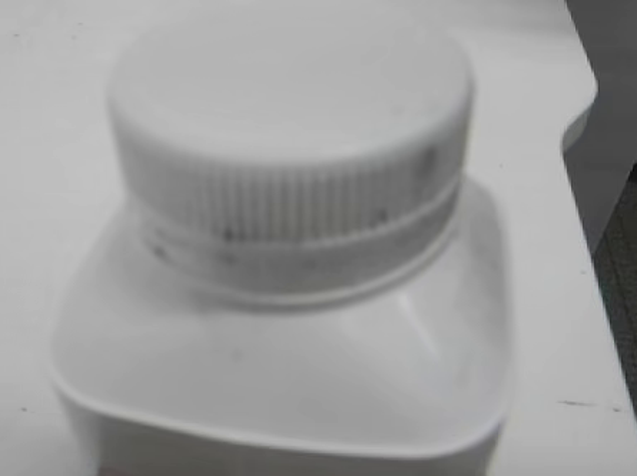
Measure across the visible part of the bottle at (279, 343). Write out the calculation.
Physical size ≈ 12.9 cm
Opposite edges: (52, 343), (508, 343)
Size in the image = 508 - 52 = 456 px
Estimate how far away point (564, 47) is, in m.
0.318
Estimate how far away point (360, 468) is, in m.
0.077
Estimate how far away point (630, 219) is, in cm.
105.9
